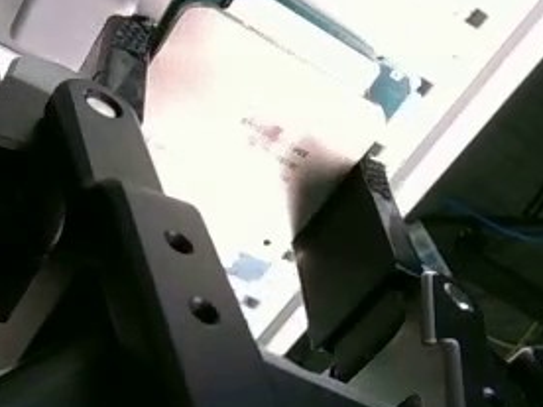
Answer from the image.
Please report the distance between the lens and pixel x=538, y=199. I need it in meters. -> 1.410 meters
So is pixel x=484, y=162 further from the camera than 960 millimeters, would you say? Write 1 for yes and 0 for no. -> 1
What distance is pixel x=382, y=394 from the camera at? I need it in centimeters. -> 11.8 centimeters
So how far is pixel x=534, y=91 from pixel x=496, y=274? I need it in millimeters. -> 359 millimeters
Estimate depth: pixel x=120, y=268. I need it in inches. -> 3.3 inches
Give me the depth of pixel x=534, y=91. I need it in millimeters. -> 1321 millimeters
